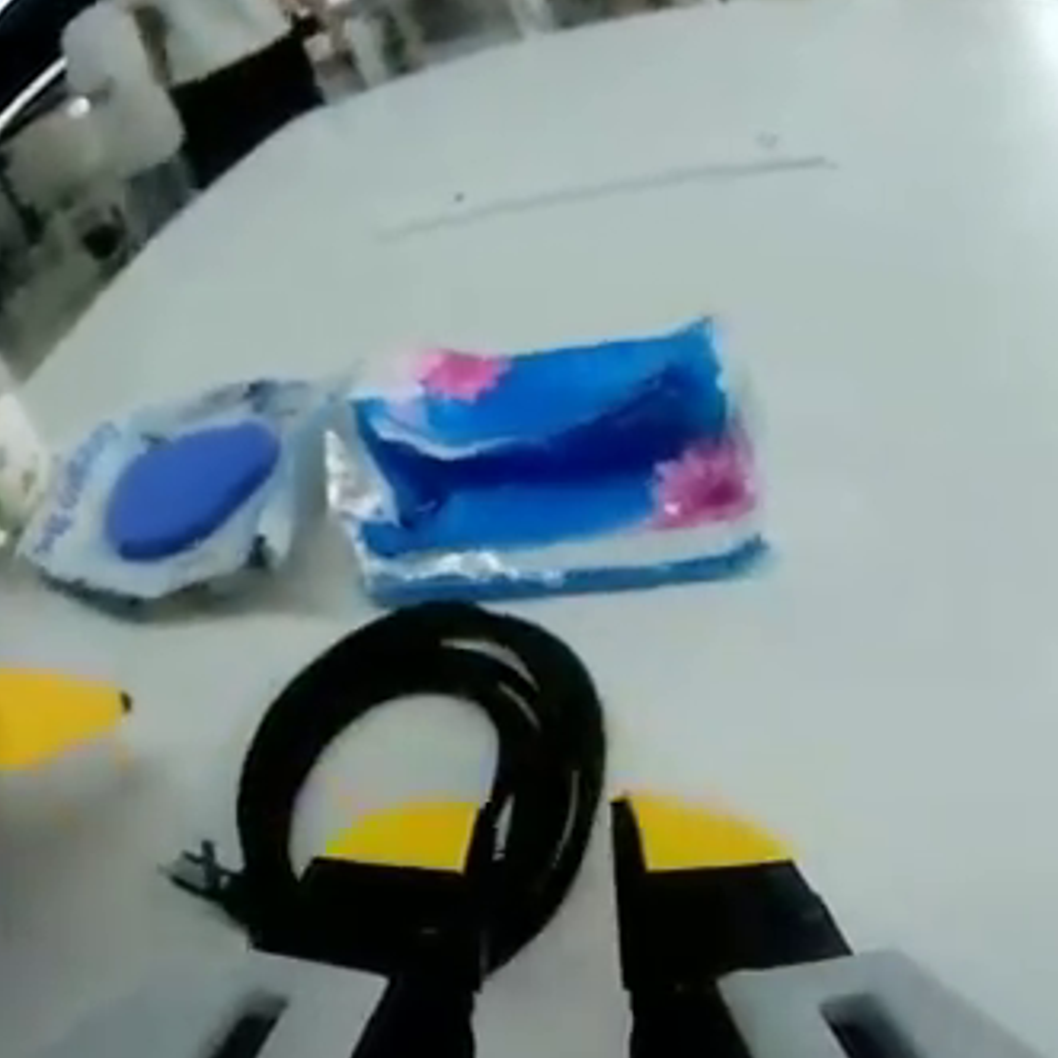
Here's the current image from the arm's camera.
breadth of the small blue packet at (580, 468) (inches) ... 5.2
